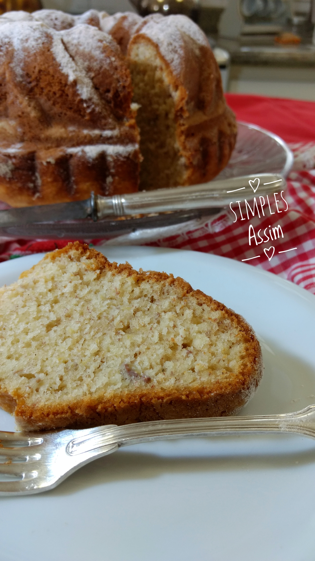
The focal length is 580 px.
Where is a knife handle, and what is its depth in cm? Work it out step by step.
Position in the image: (188, 197)
Edge pixels: (92, 210), (286, 183)
Size in pixels = √((286 − 92)² + (210 − 183)²) = 196 px
Real size ≈ 10.0 cm
Depth = focal length × real size / size in pixels = 580 × 10.0 / 196 = 29.6 cm
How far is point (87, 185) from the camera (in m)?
0.319
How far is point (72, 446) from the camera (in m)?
0.206
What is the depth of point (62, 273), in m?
0.254
